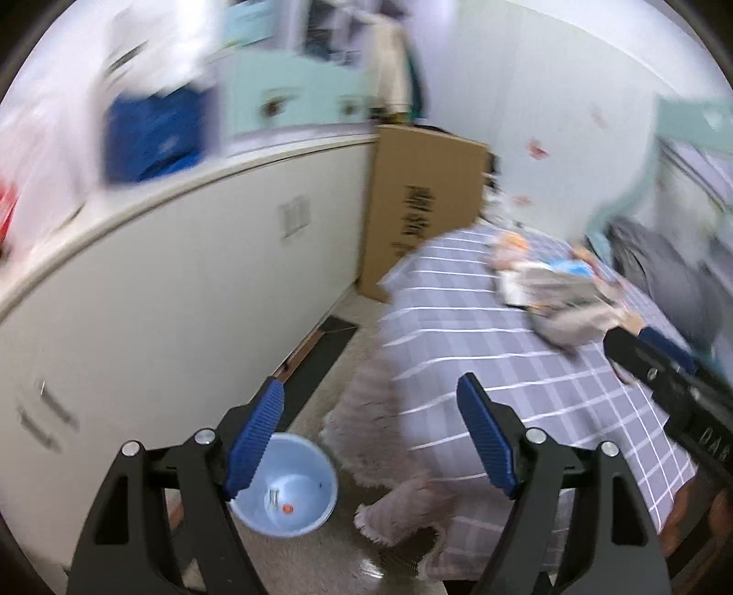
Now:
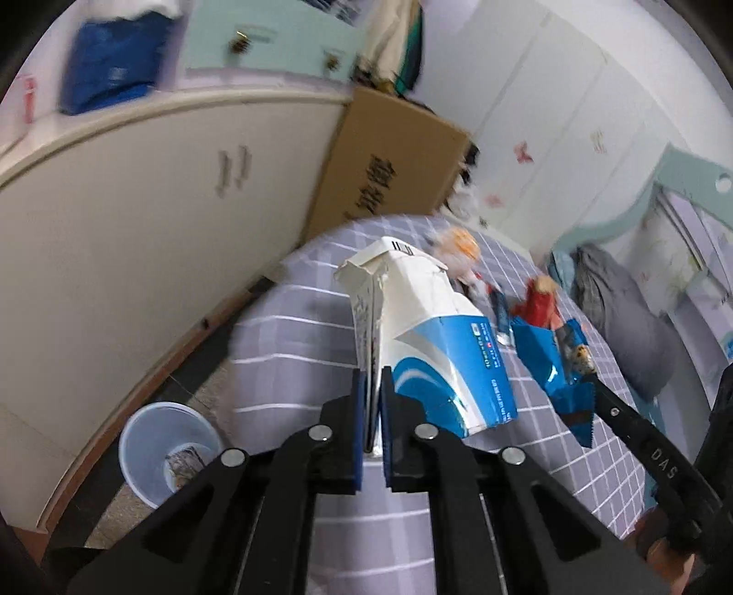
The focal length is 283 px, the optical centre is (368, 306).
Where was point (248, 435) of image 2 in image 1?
[414, 391]
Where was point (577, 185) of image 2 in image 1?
[591, 165]
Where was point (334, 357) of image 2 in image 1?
[464, 327]
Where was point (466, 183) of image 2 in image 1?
[495, 192]
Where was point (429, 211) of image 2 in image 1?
[470, 224]
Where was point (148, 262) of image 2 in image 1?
[233, 311]
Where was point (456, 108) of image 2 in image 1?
[466, 123]
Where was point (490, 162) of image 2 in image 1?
[510, 166]
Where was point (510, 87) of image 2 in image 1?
[506, 89]
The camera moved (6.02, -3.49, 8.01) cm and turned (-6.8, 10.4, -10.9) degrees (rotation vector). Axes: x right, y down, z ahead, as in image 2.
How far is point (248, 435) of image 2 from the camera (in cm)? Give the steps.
Same point in image 1: (414, 391)
Lens distortion: too large to triangulate
Estimated depth ≈ 15.1 cm
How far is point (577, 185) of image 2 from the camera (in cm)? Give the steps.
Same point in image 1: (591, 165)
Lens distortion: too large to triangulate
Estimated depth ≈ 119.3 cm
